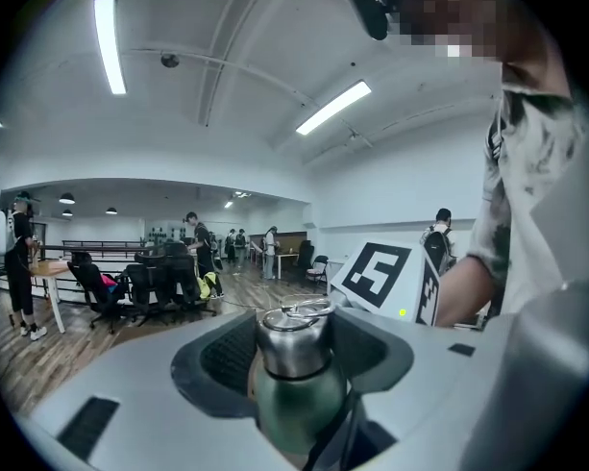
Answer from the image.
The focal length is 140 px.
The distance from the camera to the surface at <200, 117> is 2.13 m.
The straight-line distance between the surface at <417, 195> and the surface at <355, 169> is 1.47 m.
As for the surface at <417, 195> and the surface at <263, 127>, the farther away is the surface at <263, 127>.
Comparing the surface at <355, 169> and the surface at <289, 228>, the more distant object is the surface at <289, 228>.
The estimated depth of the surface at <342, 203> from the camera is 3.41 m.
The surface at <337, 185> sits 3.48 m from the camera.
